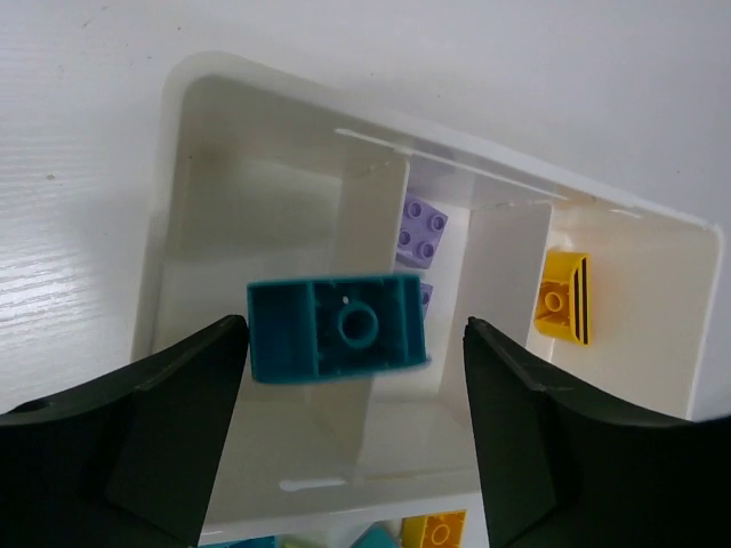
Operator: depth from camera for the surface at column 376, row 230
Answer in cm. Reply in plain English.
Robot: From where the picture was taken, the surface at column 376, row 230 is about 19.3 cm away.
Operator: camera to the surface at column 63, row 501 distance pls
Answer in cm. Reply in plain English.
Robot: The picture puts the surface at column 63, row 501 at a depth of 6.7 cm.
Operator: What depth does the camera see the surface at column 682, row 39 at in cm? Reply in plain English.
Robot: The distance from the camera to the surface at column 682, row 39 is 35.4 cm.
Operator: Work out how far the surface at column 50, row 351 is from the camera's viewpoint. Answer in cm. Reply in plain English.
Robot: The camera sees the surface at column 50, row 351 at a depth of 18.9 cm.
Operator: From the surface at column 682, row 39, how far is the surface at column 376, row 230 in cm? Reply in plain English.
Robot: Measured point to point, the surface at column 682, row 39 and the surface at column 376, row 230 are 34.1 cm apart.
Operator: So how far is the surface at column 50, row 351 from the surface at column 214, row 265 in cm? Reply in plain English.
Robot: From the surface at column 50, row 351 to the surface at column 214, row 265 it is 7.6 cm.
